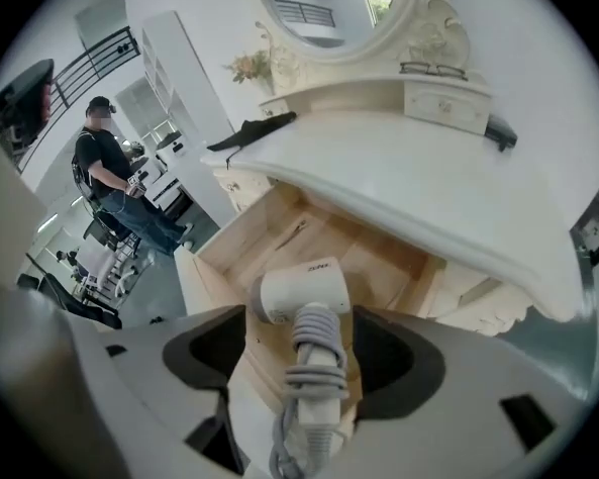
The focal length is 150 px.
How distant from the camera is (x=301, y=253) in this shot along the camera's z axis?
0.27m

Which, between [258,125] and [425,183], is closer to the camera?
[425,183]

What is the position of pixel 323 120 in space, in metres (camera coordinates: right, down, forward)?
(0.062, -0.303, 0.326)

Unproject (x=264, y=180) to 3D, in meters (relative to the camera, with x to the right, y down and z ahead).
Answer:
(-0.080, -0.134, 0.326)

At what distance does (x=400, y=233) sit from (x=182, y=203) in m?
2.69

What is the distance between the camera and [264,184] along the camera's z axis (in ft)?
1.11

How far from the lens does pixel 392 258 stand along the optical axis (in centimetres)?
21.8

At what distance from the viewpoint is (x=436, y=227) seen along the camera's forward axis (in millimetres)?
93

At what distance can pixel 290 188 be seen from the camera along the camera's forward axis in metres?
0.33

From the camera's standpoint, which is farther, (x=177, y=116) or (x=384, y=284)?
(x=177, y=116)

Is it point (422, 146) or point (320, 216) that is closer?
point (422, 146)

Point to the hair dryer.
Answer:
[304,293]

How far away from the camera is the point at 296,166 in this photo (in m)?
0.20

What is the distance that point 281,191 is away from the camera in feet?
1.02

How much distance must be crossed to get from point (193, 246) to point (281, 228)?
159.6 cm

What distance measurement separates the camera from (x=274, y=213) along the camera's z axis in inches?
12.77

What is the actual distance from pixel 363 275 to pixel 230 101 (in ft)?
4.03

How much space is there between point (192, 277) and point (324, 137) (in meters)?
0.32
